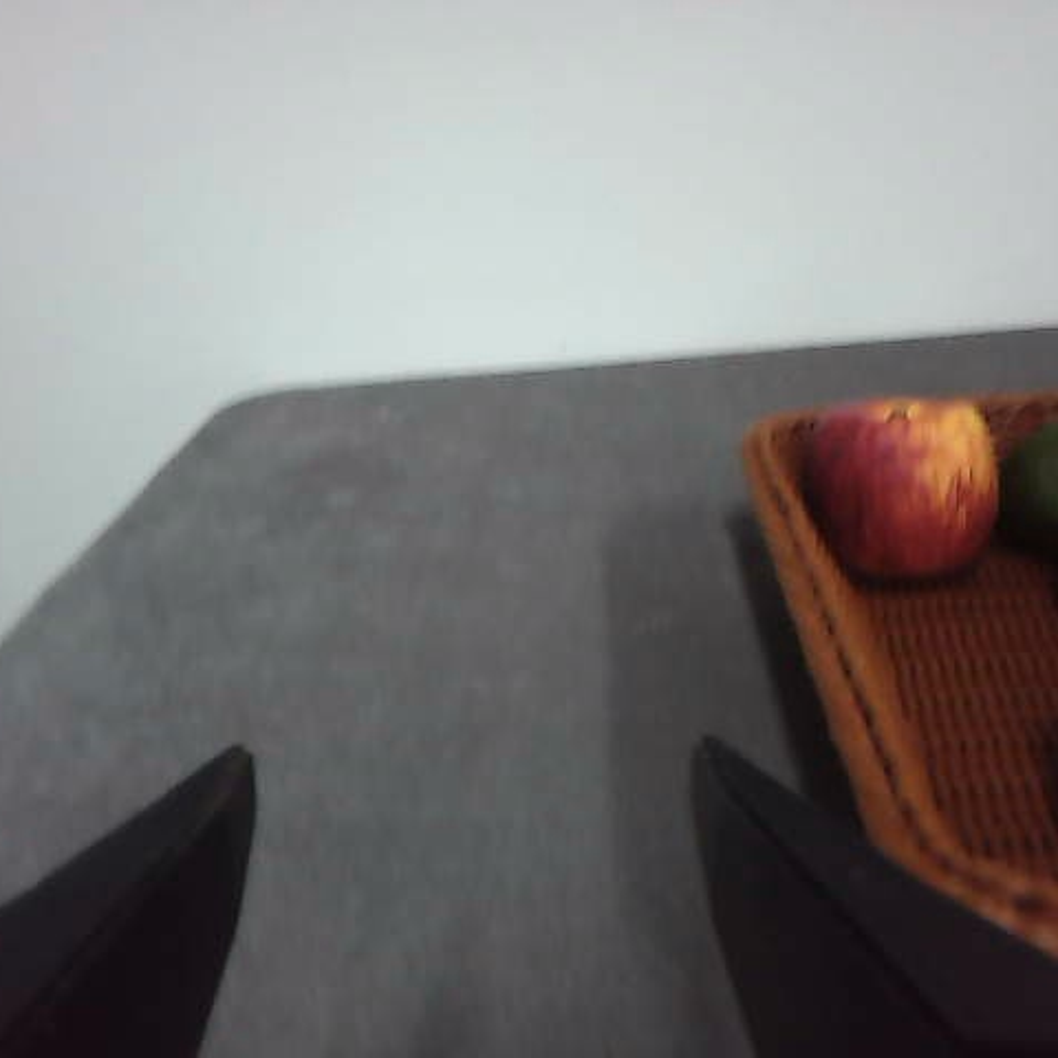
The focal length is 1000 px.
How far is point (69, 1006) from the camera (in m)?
0.078
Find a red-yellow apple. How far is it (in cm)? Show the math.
Location: (904, 474)
Edge pixels: (901, 400), (901, 576)
Span in the image = 576 - 400 = 176 px
Real span ≈ 6.9 cm
Depth = focal length · real span / span in the image = 1000 · 6.9 / 176 = 39.2 cm
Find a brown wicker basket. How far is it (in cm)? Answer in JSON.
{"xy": [948, 682], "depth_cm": 34.6}
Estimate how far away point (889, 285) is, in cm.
70.8
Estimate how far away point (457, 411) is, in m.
0.687
